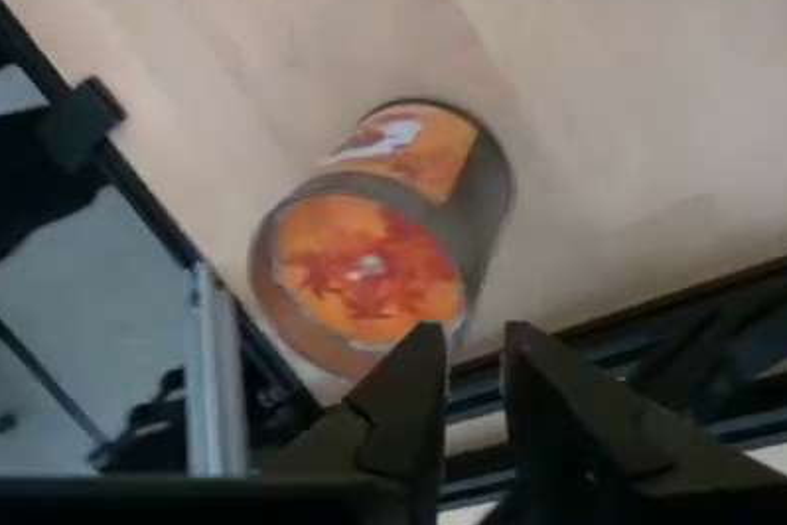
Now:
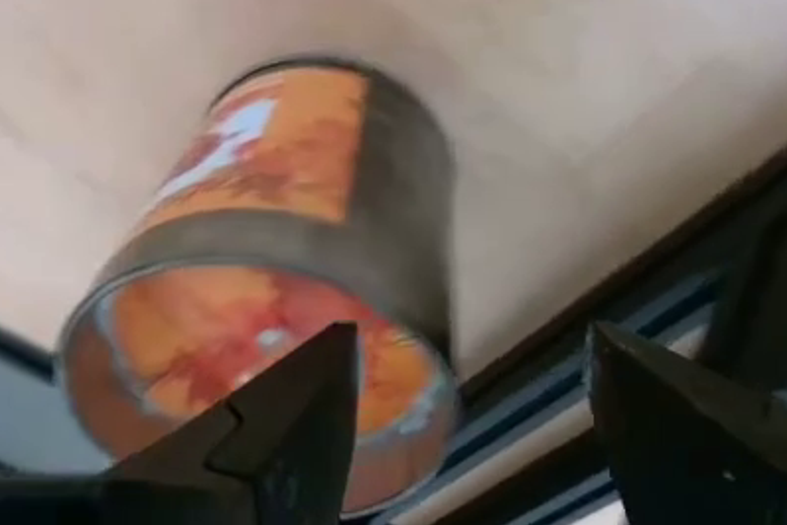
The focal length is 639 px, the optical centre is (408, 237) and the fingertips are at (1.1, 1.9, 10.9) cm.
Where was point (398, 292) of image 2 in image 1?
[463, 255]
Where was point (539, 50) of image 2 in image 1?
[595, 149]
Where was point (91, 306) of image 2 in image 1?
[291, 200]
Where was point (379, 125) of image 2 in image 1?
[476, 160]
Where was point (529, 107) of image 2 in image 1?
[576, 183]
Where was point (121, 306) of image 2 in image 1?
[298, 208]
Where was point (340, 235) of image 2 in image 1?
[442, 212]
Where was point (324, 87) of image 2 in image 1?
[453, 128]
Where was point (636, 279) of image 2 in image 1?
[606, 326]
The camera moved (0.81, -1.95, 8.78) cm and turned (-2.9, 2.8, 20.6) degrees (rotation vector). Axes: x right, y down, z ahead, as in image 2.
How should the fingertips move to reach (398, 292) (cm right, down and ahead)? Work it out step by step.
Same point in image 1: (463, 255)
Lens distortion: small
Corrected for the turn = (463, 255) rotated by (2.9, -2.8, -20.6) degrees = (429, 208)
Parallax in y = 208 - 292 = -84 px
Pixels from centre = 208 - 237 = -29 px
Depth = (focal length × move down - pixels from centre × move ahead) / parallax = (639 × (-1.95) - (-29) × 8.78) / (-84) = (-1246.05 - (-254.62)) / (-84) = -991.43 / (-84) = 11.8 cm
Right of the camera = (x - centre x) × depth / focal length = (398 - 408) × 11.8 / 639 = -0.2 cm
Down from the camera = (y - centre y) × depth / focal length = (292 - 237) × 11.8 / 639 = 1.0 cm
Offset = (right, down, depth) - fingertips = (-0.2, 1.0, 11.8) - (1.1, 1.9, 10.9) = (-1.3, -0.9, 0.9) cm
Between the fingers? maybe
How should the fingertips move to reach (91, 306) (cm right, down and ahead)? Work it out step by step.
Same point in image 1: (291, 200)
Lens distortion: small
Corrected for the turn = (291, 200) rotated by (2.9, -2.8, -20.6) degrees = (247, 217)
Parallax in x = 247 - 91 = 156 px
Pixels from centre = 247 - 408 = -161 px
Depth = (focal length × move right - pixels from centre × move ahead) / parallax = (639 × 0.81 - (-161) × 8.78) / 156 = (517.59 - (-1413.58)) / 156 = 1931.17 / 156 = 12.4 cm
Right of the camera = (x - centre x) × depth / focal length = (91 - 408) × 12.4 / 639 = -6.2 cm
Down from the camera = (y - centre y) × depth / focal length = (306 - 237) × 12.4 / 639 = 1.3 cm
Offset = (right, down, depth) - fingertips = (-6.2, 1.3, 12.4) - (1.1, 1.9, 10.9) = (-7.3, -0.6, 1.5) cm
Between the fingers? no
